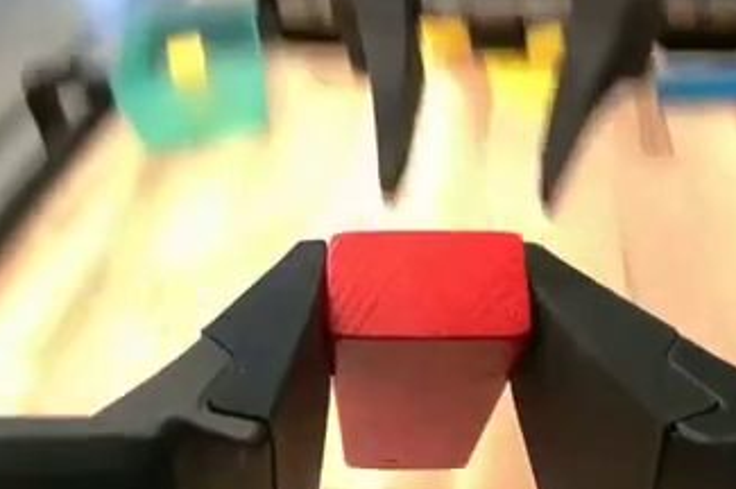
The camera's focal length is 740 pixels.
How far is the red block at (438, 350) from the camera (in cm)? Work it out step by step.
Actual span: about 2.3 cm
Opposite edges: (334, 350), (521, 350)
Span in pixels = 521 - 334 = 187 px
Depth = focal length * actual span / span in pixels = 740 * 2.3 / 187 = 9.1 cm
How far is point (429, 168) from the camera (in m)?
0.556
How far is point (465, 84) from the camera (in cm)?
64.8
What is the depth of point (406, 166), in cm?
24.1
